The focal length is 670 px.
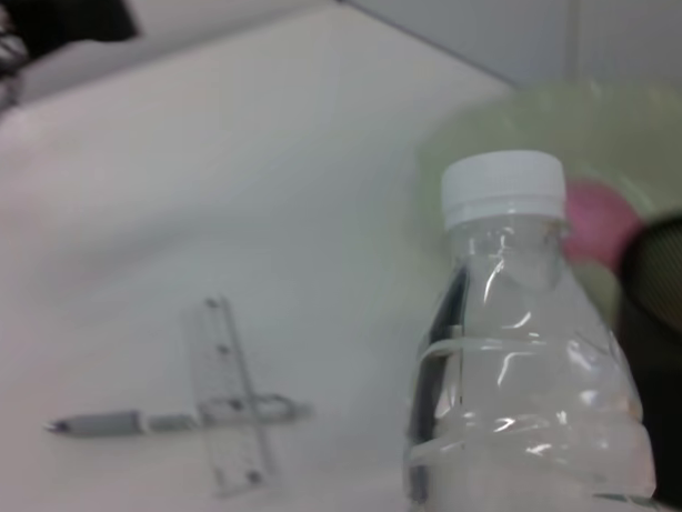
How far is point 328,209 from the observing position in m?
0.512

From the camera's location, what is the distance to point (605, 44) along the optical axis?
0.496m

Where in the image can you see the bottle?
(519, 377)

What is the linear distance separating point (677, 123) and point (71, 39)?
37.7 centimetres

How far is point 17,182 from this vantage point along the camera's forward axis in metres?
0.607

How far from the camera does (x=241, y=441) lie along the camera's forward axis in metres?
0.359

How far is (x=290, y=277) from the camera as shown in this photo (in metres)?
0.458

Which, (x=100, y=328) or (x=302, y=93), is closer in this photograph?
(x=100, y=328)

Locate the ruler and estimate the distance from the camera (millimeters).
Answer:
[227,393], 383 millimeters

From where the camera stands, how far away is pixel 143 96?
27.98 inches

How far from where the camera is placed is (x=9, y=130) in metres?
0.691

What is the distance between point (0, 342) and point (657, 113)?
0.463 meters

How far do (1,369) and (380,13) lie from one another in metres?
0.556

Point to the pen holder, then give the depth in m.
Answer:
(663,354), 0.254 m

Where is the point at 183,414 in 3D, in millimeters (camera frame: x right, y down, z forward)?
(-86, 87, 370)

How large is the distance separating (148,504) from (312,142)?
1.129ft

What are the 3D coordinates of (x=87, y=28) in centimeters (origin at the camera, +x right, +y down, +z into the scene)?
(-13.6, -12.2, 36.5)

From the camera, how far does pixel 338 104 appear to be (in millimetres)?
637

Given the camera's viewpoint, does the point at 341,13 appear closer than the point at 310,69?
No

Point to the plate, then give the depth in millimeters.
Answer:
(564, 122), 480 millimeters

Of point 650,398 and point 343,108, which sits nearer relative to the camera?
point 650,398
